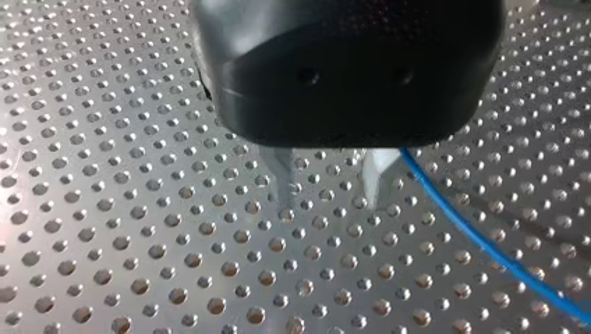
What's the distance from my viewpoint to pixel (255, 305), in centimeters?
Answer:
About 21.3 centimeters
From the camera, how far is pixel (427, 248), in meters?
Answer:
About 0.239 meters
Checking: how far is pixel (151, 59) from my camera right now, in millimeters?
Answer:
About 318 millimeters
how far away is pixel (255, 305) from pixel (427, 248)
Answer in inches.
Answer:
About 4.0 inches
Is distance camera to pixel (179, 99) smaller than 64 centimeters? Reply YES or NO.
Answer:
YES
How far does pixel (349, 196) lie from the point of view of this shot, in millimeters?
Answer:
About 255 millimeters
